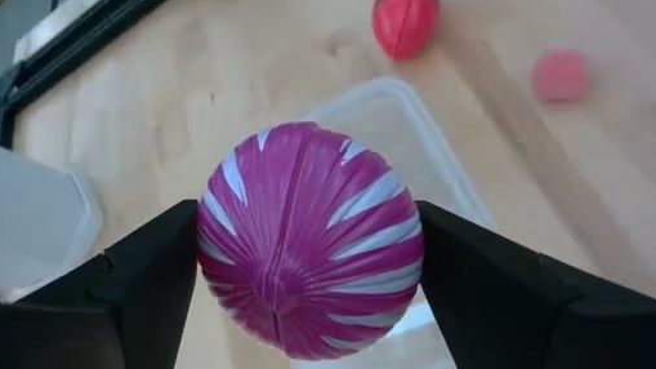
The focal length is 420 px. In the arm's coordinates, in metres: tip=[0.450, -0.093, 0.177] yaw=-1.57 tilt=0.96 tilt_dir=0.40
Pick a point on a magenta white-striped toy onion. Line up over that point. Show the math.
Magenta white-striped toy onion: at (307, 236)
Spot straight below the gripper: (311, 223)
Offset right in the picture: about 0.010 m
Offset up in the picture: about -0.012 m
Picture right, in the arm's axes = (cos(yaw), sin(yaw)) = (cos(-1.57), sin(-1.57)) = (0.001, -1.000)
Picture up, in the arm's axes = (-sin(yaw), cos(yaw)) = (1.000, 0.001)
Move = offset right * picture right + offset up * picture up = 0.010 * (0.001, -1.000) + (-0.012) * (1.000, 0.001) = (-0.012, -0.010) m
New position = tip + move = (0.450, -0.093) + (-0.012, -0.010) = (0.438, -0.103) m
Distance to move = sqrt((-0.012)^2 + (-0.010)^2) = 0.016 m
Lined up already (within 0.02 m)? 0.016 < 0.02, so yes
